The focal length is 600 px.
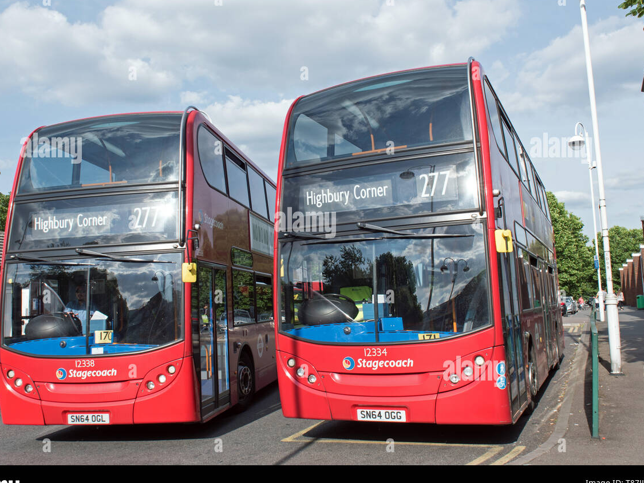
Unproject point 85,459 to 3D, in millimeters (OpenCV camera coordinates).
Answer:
(-2744, 2528, 6849)

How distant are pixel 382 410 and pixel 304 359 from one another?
43.3 inches

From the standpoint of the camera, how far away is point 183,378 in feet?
23.7

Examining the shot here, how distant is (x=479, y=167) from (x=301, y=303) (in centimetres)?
259

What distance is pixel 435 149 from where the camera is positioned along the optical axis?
686 cm

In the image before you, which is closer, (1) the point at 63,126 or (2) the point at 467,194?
(2) the point at 467,194

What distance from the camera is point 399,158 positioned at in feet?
22.9

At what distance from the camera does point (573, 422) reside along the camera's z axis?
302 inches

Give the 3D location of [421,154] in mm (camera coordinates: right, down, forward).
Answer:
(1139, -999, 6908)

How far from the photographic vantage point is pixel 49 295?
753 centimetres

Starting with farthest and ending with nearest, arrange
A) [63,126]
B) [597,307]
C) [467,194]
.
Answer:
[597,307], [63,126], [467,194]

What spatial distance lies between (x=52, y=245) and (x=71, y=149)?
1.46m

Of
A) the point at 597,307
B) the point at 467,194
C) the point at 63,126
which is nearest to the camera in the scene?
the point at 467,194

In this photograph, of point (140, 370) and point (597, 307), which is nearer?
point (140, 370)

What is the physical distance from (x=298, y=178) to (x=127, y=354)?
2991 millimetres

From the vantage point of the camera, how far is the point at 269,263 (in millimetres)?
12009

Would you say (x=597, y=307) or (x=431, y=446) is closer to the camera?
(x=431, y=446)

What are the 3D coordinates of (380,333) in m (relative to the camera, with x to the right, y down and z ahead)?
(0.66, 1.04, 6.73)

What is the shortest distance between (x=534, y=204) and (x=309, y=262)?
20.0 ft

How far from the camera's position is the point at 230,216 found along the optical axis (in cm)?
963

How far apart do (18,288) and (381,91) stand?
5260mm

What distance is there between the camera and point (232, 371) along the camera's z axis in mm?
9142

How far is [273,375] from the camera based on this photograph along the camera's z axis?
12184 mm
